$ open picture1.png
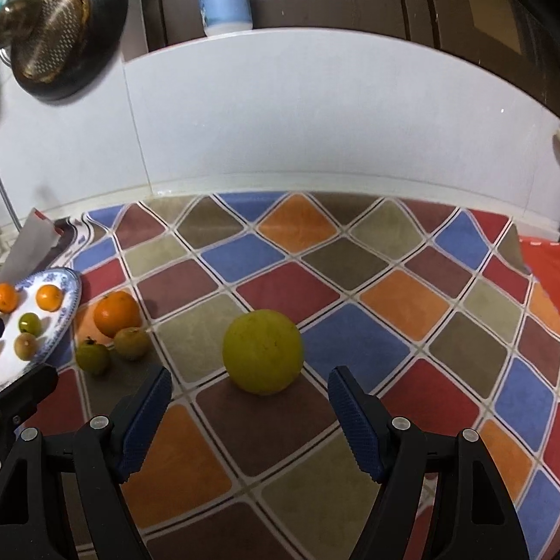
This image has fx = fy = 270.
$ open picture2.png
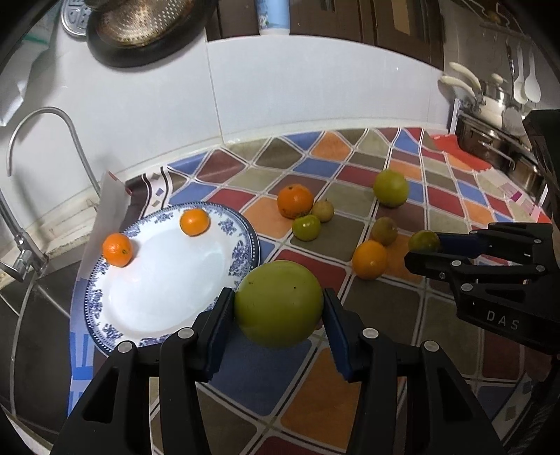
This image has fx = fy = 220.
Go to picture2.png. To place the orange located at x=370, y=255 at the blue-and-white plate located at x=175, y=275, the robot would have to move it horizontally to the left in the image.
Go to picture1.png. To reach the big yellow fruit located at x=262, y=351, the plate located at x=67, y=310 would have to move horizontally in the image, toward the right.
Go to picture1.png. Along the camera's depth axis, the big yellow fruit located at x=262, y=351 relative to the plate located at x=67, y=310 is closer.
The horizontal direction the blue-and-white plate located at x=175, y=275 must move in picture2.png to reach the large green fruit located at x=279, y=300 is right.
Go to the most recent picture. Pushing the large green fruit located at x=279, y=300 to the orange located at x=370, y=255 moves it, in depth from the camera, farther
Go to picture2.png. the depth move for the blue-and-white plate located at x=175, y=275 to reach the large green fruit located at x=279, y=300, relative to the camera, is closer
